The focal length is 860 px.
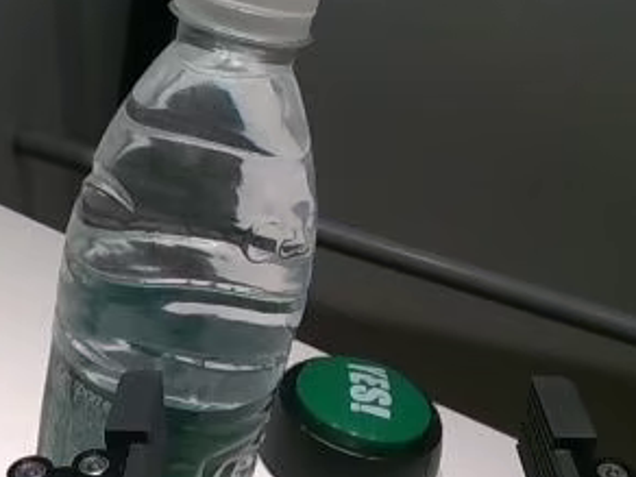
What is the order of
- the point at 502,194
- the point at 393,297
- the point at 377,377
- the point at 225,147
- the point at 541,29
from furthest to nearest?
the point at 393,297 > the point at 502,194 > the point at 541,29 > the point at 377,377 > the point at 225,147

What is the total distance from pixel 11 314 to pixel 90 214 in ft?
0.920

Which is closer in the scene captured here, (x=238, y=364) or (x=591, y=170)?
(x=238, y=364)

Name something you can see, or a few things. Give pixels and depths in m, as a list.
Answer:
- bottle [186,303]: 0.188 m

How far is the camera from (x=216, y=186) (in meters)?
0.184

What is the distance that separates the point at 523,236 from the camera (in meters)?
0.919

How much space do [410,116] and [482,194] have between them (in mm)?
112

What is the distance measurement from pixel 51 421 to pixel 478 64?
0.730 meters

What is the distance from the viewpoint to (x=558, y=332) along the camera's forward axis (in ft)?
3.100

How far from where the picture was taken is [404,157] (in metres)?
0.923

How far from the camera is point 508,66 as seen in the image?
2.829 ft

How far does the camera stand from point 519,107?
87.3 cm

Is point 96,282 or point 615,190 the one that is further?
point 615,190

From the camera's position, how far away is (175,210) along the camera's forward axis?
0.606 feet

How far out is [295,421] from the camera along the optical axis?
37.4cm

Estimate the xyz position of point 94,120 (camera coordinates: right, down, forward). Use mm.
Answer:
(-248, -130, 954)

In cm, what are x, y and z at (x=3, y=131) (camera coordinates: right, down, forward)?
(-27.8, -9.4, 75.4)

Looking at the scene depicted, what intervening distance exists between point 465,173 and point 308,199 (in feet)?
2.391
